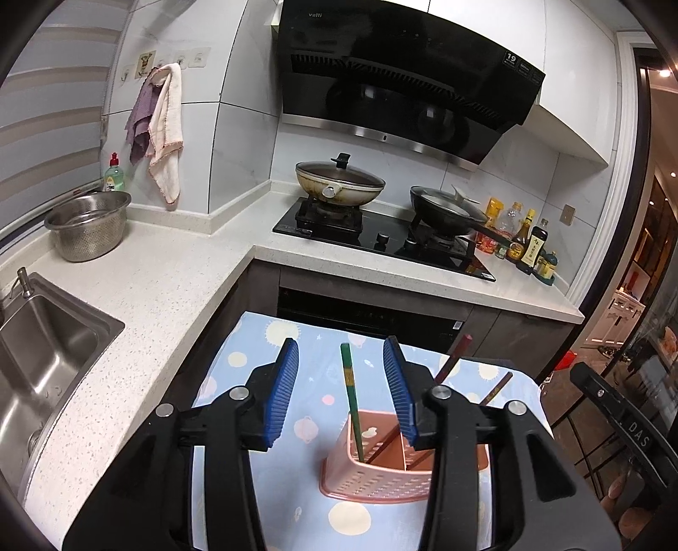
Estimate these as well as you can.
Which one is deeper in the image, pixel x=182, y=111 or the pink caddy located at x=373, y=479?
Pixel x=182, y=111.

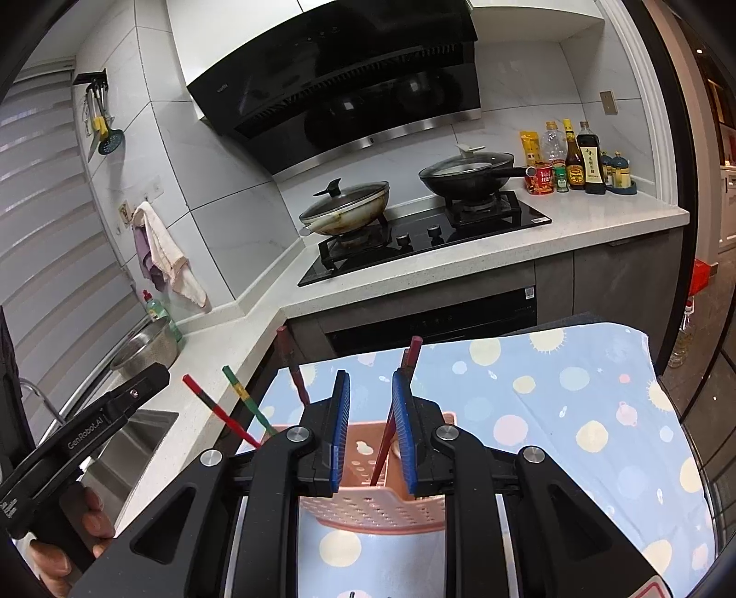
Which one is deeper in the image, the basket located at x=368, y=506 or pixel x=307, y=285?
Pixel x=307, y=285.

